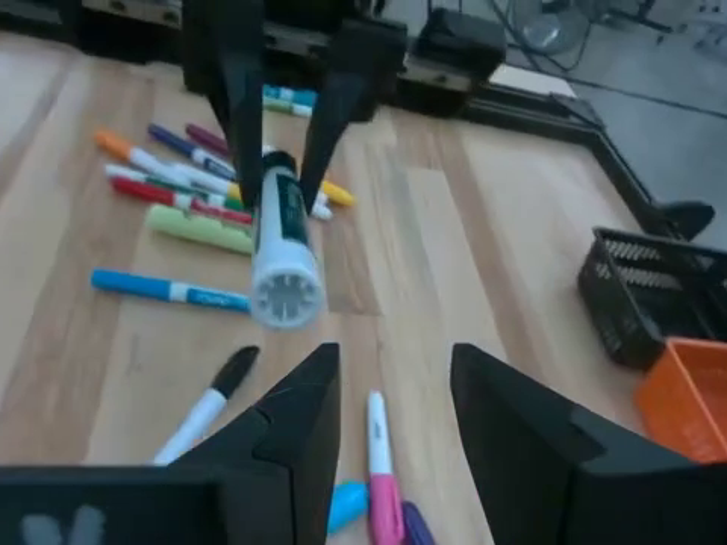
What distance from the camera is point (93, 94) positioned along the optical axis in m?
0.417

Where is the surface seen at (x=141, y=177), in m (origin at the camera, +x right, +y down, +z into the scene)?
(-0.166, -0.071, 0.360)

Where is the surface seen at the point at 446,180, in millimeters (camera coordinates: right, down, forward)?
(81, -90, 486)

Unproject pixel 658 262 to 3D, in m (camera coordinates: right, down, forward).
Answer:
(0.264, -0.009, 0.446)

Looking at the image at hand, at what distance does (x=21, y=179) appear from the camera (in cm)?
33.7

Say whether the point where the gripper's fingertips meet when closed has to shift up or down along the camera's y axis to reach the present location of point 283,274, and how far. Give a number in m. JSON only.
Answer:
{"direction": "up", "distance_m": 0.018}

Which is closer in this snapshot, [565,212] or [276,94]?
[276,94]

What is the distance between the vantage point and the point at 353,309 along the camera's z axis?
1.146ft

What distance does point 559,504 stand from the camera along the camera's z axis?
6.2cm

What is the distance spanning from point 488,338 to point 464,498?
12.3cm

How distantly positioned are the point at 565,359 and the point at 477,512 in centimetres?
14.9

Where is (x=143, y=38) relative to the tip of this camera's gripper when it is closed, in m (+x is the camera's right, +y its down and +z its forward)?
(-0.106, -0.123, 0.106)

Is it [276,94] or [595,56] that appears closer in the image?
[276,94]

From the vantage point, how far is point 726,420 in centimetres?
37.8

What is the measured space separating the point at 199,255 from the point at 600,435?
12.34 inches

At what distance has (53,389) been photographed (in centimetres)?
25.4

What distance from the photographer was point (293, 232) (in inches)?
5.28

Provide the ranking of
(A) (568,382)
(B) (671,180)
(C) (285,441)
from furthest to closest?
(B) (671,180) > (A) (568,382) > (C) (285,441)

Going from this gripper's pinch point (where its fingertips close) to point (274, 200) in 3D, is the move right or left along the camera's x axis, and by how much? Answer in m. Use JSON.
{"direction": "left", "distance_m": 0.036}

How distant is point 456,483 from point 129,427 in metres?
0.186

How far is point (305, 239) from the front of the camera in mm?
133

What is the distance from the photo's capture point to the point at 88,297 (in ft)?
0.965

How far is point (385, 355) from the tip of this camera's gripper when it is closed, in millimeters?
226

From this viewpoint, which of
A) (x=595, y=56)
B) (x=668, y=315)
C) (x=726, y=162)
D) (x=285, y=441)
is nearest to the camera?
(x=285, y=441)

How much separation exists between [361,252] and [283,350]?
0.368 feet

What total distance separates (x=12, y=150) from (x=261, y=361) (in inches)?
9.73
